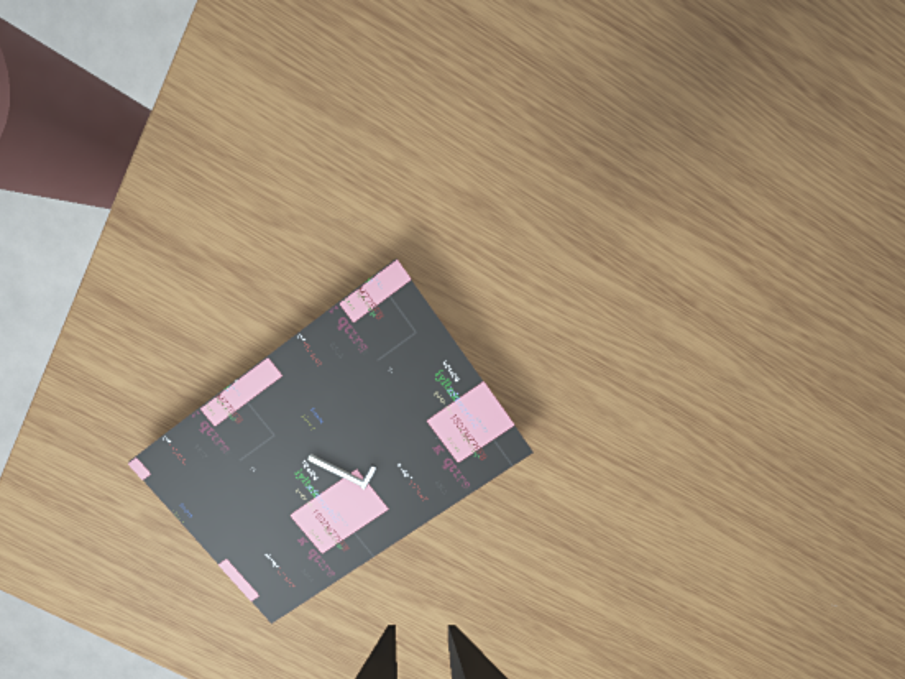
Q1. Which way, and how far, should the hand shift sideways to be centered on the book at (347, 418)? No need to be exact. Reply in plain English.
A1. The TCP must translate sideways to align with the book at (347, 418), by 32 mm left.

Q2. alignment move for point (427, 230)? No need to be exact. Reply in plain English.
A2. Before approaching point (427, 230), the arm must first move 11 mm right and 122 mm up.

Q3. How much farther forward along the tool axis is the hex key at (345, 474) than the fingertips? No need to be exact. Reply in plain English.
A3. The hex key at (345, 474) lies ahead of the gripper tips, along the gripper axis, by 137 mm.

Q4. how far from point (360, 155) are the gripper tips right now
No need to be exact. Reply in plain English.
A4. The Euclidean distance from the gripper fingertips to point (360, 155) is 231 mm.

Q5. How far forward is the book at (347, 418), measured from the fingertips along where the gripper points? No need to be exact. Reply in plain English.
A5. The gripper's remaining advance to be level with the book at (347, 418) is 140 mm.

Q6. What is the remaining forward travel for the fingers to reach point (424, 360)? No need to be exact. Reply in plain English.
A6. The along-axis distance from the fingertips to point (424, 360) works out to 139 mm.

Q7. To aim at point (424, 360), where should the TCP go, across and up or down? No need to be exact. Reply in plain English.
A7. In its own frame, the gripper should go toward point (424, 360) by 9 mm right and 56 mm up.

